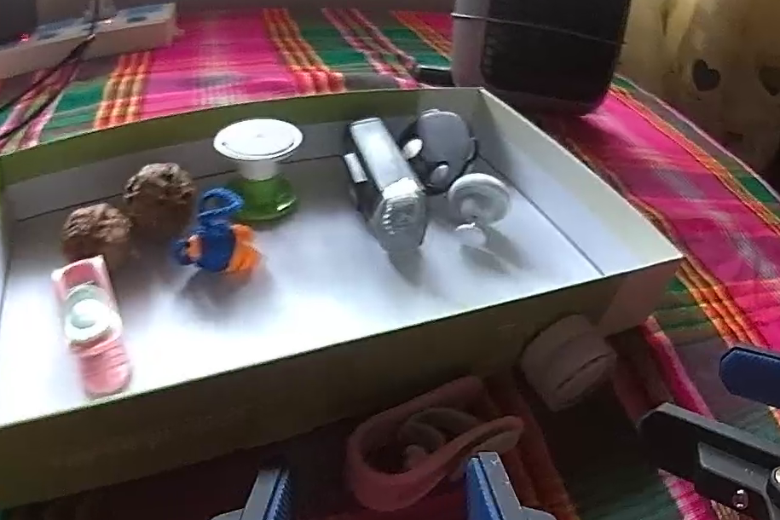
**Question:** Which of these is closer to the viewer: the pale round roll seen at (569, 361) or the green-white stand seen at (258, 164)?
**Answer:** The pale round roll.

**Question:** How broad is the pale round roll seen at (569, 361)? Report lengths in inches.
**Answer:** Roughly 1.1in.

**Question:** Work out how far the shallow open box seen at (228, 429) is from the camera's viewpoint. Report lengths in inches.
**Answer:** Roughly 5.0in.

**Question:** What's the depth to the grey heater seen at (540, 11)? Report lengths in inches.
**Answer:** Roughly 10.7in.

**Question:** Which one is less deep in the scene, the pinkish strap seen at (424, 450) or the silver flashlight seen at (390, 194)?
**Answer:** The pinkish strap.

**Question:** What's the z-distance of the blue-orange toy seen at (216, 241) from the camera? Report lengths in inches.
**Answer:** Roughly 6.7in.

